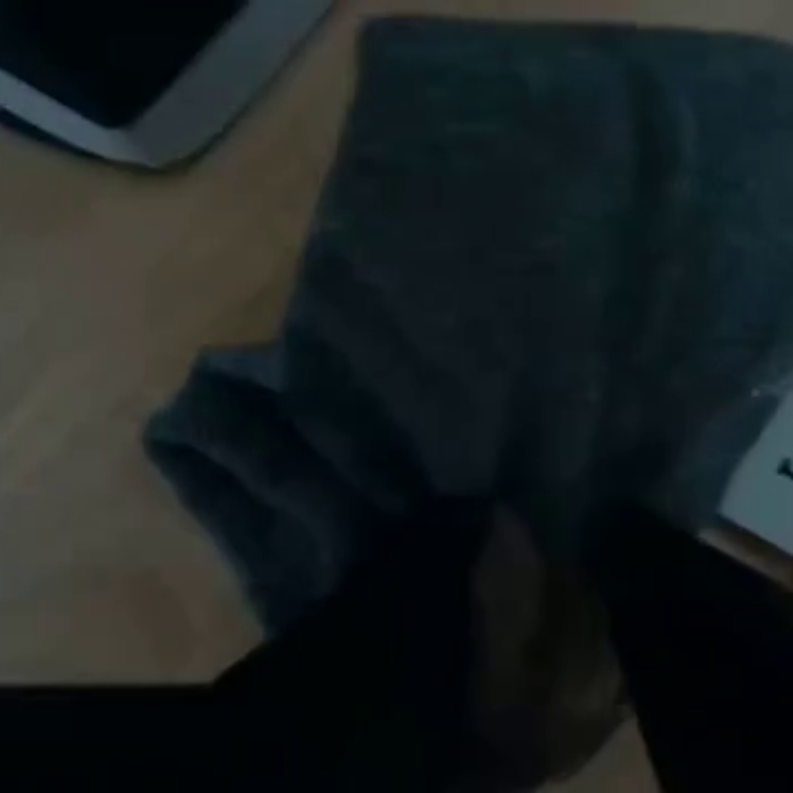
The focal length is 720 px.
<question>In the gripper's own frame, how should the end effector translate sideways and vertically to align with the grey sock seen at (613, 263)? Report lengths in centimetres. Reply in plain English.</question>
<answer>It's 1.2 cm to the right and 3.8 cm up.</answer>
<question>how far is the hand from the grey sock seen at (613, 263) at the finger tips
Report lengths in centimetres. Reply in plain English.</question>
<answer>I estimate 4.2 cm.</answer>
